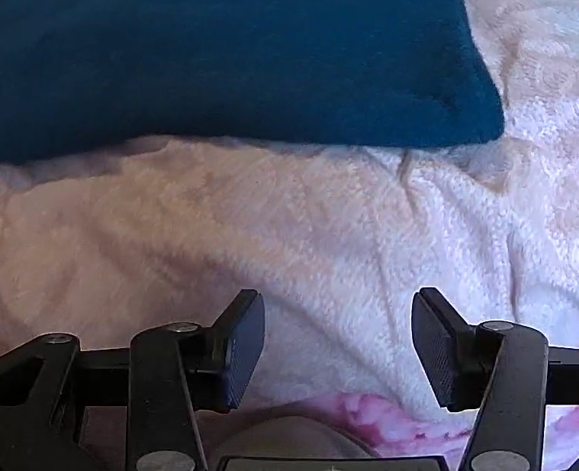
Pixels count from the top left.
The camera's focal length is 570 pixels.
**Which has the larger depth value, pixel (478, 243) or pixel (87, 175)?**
Pixel (87, 175).

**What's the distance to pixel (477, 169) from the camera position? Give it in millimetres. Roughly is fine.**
About 253 mm.

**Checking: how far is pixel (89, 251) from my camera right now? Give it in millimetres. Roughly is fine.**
About 262 mm.

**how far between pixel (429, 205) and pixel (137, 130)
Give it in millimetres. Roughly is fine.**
About 154 mm.

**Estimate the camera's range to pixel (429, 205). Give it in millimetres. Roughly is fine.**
About 240 mm.

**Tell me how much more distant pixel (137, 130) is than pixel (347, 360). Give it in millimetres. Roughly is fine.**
About 51 mm.

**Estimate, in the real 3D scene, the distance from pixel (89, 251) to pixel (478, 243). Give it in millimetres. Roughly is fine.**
About 180 mm.

